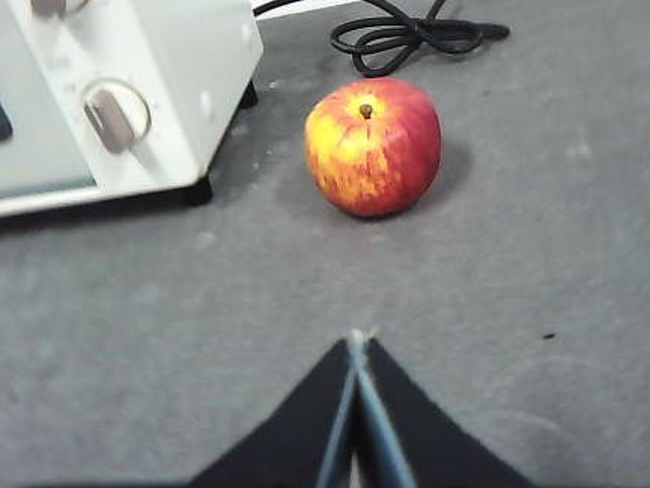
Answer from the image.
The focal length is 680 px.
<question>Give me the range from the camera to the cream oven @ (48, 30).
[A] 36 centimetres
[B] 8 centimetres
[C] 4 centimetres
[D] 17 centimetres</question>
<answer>A</answer>
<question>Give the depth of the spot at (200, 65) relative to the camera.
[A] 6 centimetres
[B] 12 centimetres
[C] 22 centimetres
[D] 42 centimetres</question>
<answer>D</answer>
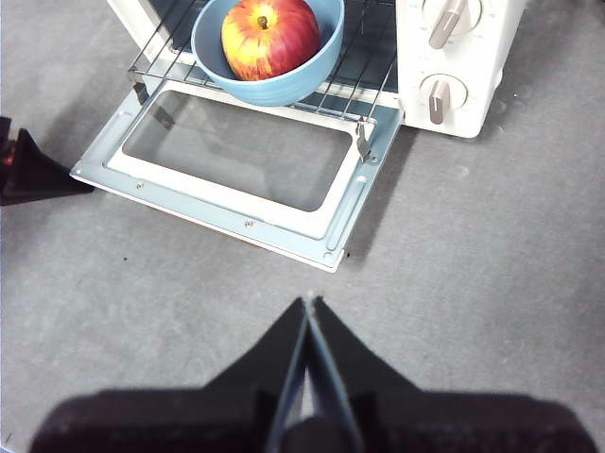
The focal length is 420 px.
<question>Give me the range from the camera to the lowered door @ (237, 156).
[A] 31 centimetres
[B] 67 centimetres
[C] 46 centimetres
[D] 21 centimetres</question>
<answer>C</answer>
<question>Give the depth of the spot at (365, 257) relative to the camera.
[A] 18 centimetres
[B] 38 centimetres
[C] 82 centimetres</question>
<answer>B</answer>
